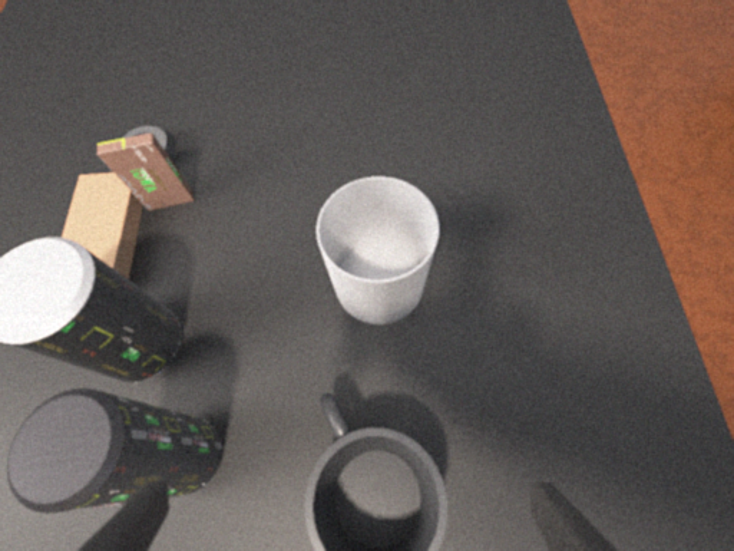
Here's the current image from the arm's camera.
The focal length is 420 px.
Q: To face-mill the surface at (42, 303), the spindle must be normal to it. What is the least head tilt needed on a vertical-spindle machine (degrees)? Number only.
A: 0
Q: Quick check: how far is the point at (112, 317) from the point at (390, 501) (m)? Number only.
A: 0.217
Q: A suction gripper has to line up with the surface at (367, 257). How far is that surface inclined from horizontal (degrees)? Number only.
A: 0
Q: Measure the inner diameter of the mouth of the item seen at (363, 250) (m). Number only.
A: 0.079
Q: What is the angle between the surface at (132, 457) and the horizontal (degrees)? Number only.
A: 90
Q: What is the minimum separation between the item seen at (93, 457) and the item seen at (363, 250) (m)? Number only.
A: 0.132
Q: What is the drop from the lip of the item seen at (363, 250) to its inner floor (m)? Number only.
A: 0.089
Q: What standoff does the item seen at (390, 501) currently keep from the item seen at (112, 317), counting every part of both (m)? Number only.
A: 0.131
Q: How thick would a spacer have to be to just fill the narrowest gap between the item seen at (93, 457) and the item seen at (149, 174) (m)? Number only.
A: 0.202
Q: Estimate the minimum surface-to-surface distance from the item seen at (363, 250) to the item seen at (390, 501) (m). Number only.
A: 0.066
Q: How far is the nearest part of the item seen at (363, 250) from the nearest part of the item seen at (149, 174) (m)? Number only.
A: 0.159
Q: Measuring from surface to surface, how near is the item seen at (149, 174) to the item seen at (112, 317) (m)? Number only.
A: 0.100
